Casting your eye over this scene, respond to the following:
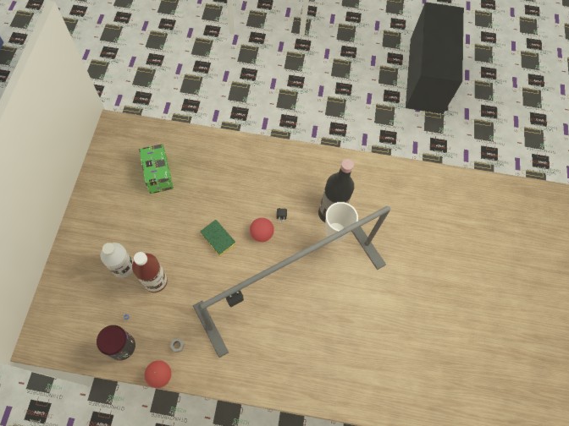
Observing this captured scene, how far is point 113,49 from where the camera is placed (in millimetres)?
2604

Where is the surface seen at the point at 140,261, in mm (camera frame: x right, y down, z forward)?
(-351, 119, 1207)

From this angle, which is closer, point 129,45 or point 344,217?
point 344,217

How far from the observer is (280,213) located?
58.01 inches

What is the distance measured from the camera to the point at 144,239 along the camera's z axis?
1449 mm

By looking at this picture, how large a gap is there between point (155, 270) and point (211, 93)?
1.472 metres

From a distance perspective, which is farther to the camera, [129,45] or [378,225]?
[129,45]

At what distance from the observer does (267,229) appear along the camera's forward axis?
1.418 meters

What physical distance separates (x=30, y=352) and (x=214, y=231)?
23.00 inches

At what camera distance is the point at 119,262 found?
1.304m

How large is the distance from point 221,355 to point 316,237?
434mm

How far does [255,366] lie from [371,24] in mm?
2116

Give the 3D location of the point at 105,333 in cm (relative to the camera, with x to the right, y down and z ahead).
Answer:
(-44.5, 30.0, 123.0)

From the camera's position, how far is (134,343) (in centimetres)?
131.0

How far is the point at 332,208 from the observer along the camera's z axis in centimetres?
126.2

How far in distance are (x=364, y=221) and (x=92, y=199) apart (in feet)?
2.700

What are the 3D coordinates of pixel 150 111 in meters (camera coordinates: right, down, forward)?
(-0.665, -0.502, 2.460)

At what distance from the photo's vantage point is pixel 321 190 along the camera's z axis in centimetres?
154.5

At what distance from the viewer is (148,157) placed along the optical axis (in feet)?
4.834

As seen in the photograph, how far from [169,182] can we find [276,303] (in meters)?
0.477
